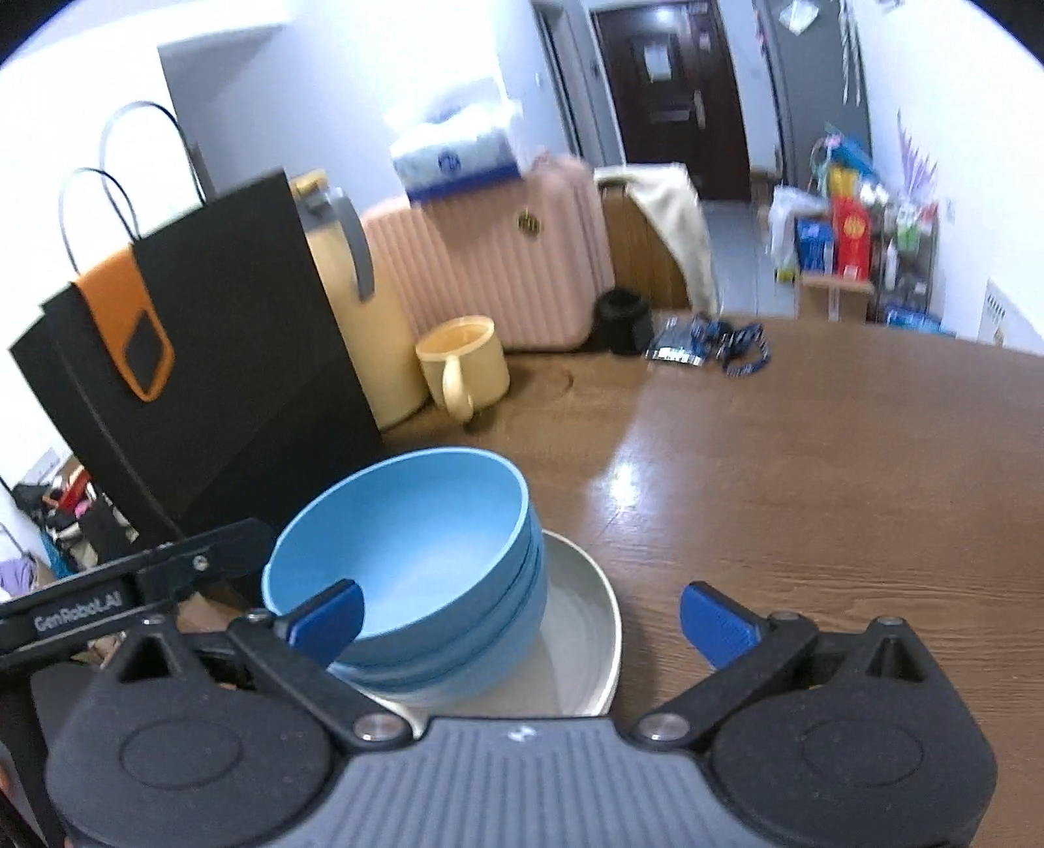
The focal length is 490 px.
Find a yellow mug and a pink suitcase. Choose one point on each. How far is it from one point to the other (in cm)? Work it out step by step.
Yellow mug: at (464, 372), depth ~ 52.5 cm
Pink suitcase: at (496, 268), depth ~ 54.8 cm
Gap across the image ~ 14.0 cm
Depth gap = 54.8 - 52.5 = 2.3 cm
Total distance = sqrt(gap across the image**2 + depth gap**2) = sqrt(14.0**2 + 2.3**2) = 14.2 cm
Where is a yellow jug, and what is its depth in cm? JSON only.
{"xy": [353, 307], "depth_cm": 47.9}
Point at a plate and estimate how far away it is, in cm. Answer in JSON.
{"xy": [581, 627], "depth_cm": 29.6}
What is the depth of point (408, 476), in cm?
30.6
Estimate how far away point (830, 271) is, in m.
1.51
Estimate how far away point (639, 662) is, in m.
0.29
